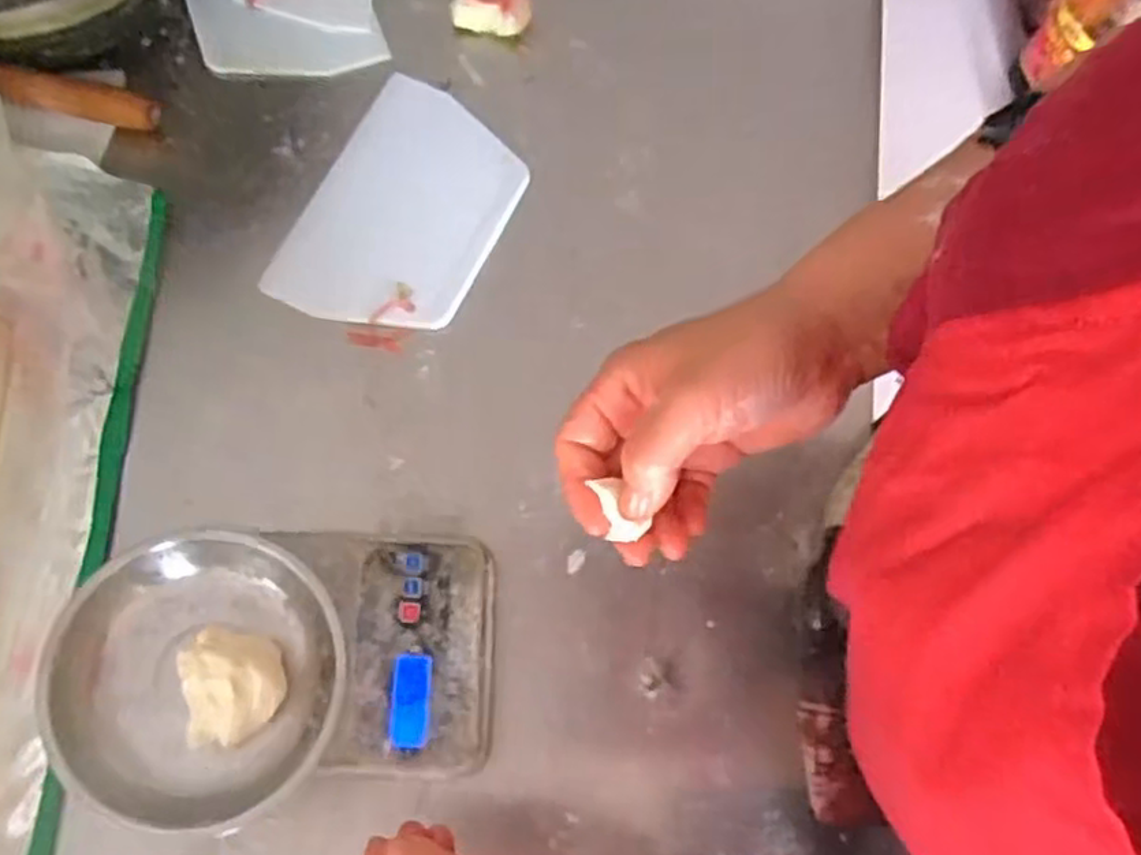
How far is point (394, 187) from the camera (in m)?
0.608
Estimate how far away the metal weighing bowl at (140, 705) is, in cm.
47.1
